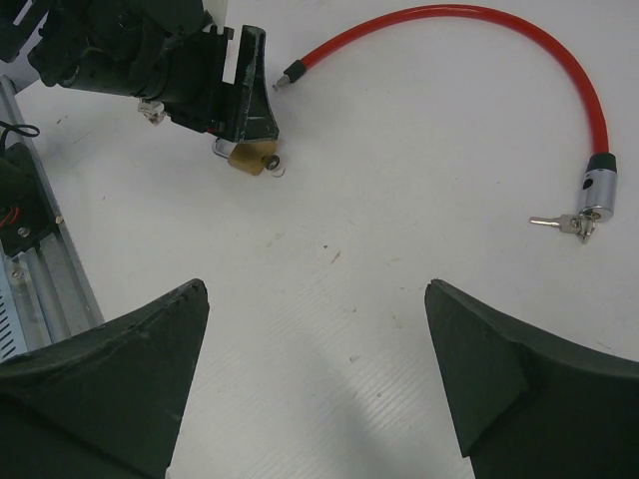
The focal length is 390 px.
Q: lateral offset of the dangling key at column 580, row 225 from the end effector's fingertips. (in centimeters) 22.5 centimetres to the right, roughly.
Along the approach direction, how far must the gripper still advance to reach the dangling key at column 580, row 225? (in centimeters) Estimated 14.2 centimetres.
